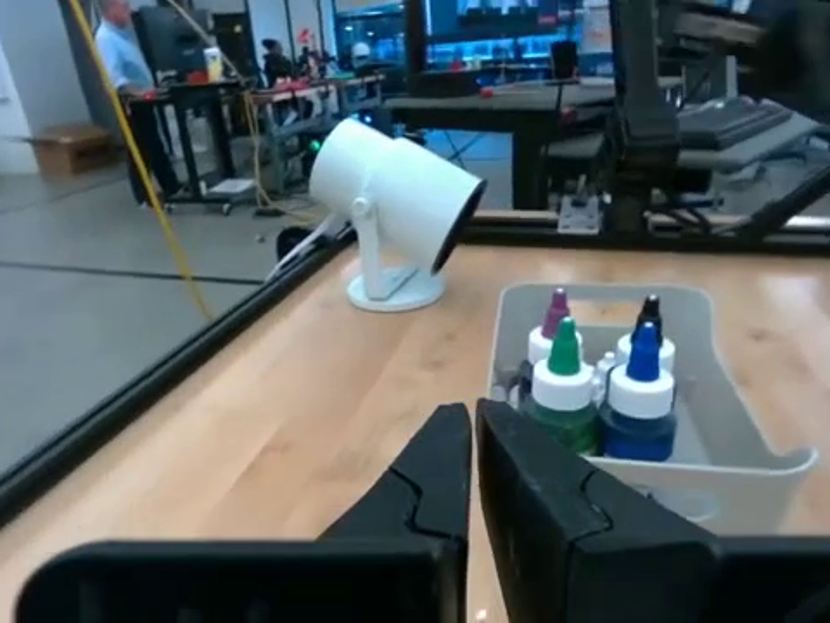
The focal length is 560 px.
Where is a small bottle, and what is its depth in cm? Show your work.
Position in the image: (638, 421)
Edge pixels: (608, 395), (673, 390)
Size in the image = √((673 - 608)² + (395 - 390)²) = 65 px
True size ≈ 2.9 cm
Depth = focal length · true size / size in the image = 560 · 2.9 / 65 = 25.0 cm
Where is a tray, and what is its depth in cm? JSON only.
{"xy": [727, 483], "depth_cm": 22.2}
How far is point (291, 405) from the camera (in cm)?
43.2
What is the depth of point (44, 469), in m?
0.357
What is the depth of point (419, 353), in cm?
49.7
